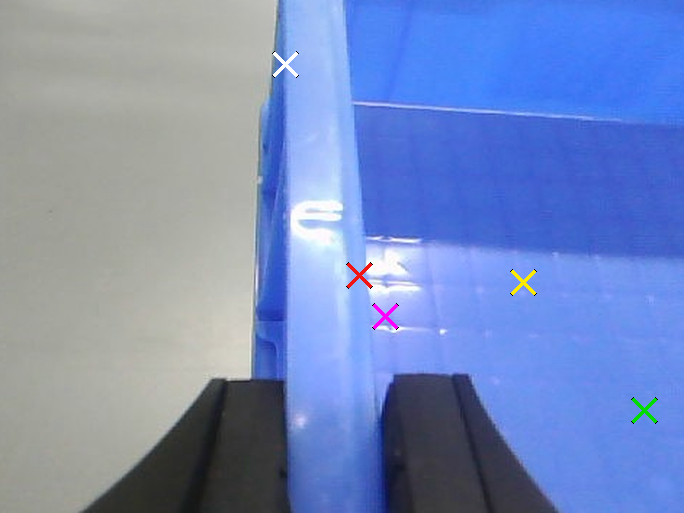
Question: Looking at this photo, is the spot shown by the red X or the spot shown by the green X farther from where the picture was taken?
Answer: The spot shown by the green X

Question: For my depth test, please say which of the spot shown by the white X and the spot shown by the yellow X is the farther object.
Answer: The spot shown by the yellow X

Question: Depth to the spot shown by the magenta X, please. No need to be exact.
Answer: 31 cm

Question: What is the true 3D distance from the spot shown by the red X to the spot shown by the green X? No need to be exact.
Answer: 23 cm

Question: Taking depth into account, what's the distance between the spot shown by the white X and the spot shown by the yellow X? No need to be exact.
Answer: 21 cm

